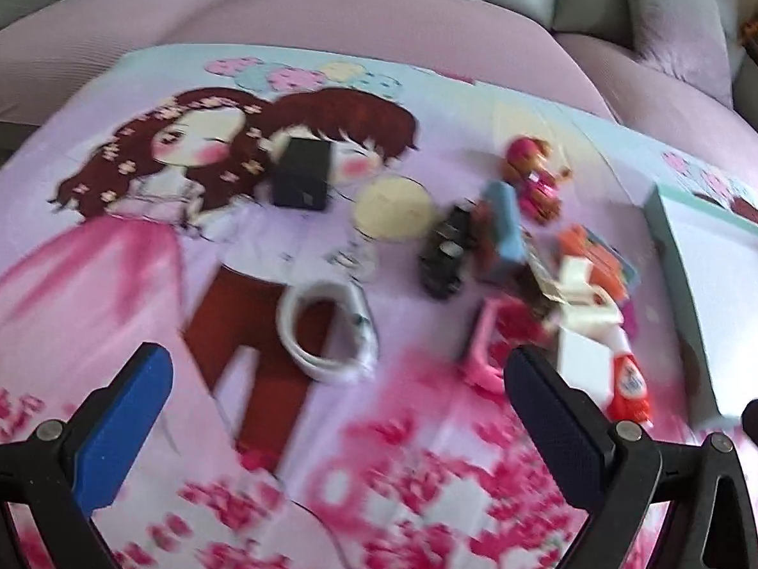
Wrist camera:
Is the black box at x=299, y=177 over 2 cm across?
Yep.
In comparison with the red figurine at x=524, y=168, is the black box at x=299, y=177 positioned left or right in the photo?
left
which way does the black box at x=299, y=177 need to move to get to the black toy car? left or right?
right
